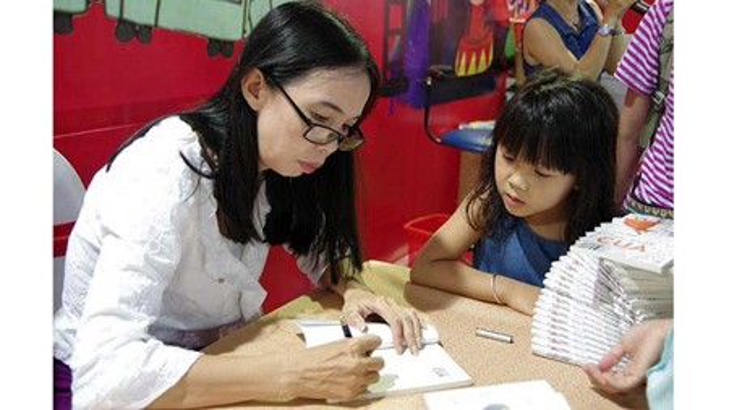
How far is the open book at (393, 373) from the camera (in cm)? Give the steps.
Opposite edges: (294, 321), (472, 383)
Physical size across the line of sight ≈ 33.3 cm
Apparent size = √((472 − 294)² + (383 − 321)²) = 188 px
Focal length ≈ 740 px
Depth = focal length × physical size ÷ apparent size = 740 × 33.3 ÷ 188 = 131.1 cm
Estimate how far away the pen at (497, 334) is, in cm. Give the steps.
Opposite edges: (475, 331), (514, 340)
Physical size across the line of sight ≈ 7.9 cm
Apparent size = √((514 − 475)² + (340 − 331)²) = 40 px
Depth = focal length × physical size ÷ apparent size = 740 × 7.9 ÷ 40 = 146.2 cm
